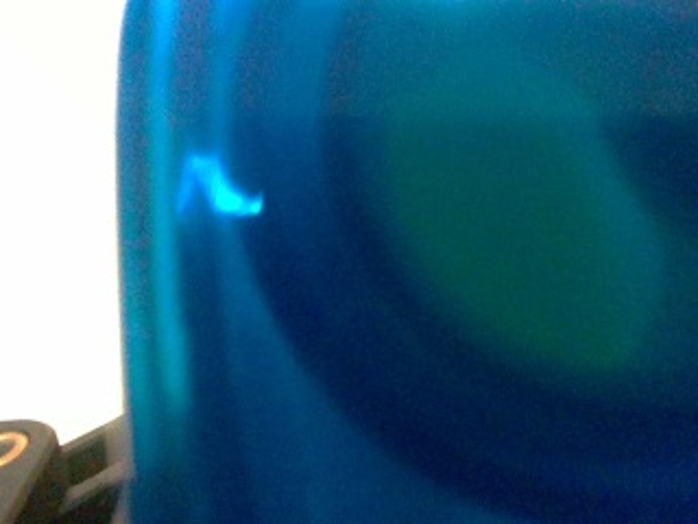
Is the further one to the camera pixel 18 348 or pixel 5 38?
pixel 5 38

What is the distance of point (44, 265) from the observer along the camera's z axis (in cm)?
23.7

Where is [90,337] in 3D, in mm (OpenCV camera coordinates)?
(-123, 36, 227)

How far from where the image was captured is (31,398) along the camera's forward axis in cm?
22.1

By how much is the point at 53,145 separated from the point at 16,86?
4.4cm

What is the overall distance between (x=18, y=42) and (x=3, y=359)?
0.578ft

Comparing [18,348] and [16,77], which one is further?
[16,77]

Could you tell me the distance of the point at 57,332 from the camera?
0.749 feet

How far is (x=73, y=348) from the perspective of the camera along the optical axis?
0.226 meters

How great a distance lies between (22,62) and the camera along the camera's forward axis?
265 millimetres

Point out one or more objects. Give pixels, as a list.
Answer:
- blue bottle (463, 271)

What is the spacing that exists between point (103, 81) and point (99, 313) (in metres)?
0.128

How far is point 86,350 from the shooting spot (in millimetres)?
225

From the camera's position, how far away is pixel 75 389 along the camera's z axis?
22.1 cm

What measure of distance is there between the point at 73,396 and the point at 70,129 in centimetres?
13.9

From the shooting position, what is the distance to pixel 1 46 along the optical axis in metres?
0.268

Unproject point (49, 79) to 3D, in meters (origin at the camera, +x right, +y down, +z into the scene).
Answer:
(-0.165, -0.100, 0.262)
